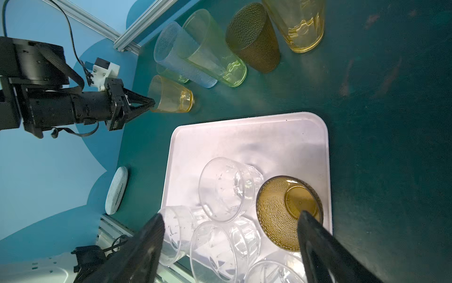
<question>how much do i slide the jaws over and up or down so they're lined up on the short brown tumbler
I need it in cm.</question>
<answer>right 4.1 cm / up 9.0 cm</answer>
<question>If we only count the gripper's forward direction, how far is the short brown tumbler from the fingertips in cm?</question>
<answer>21.2 cm</answer>
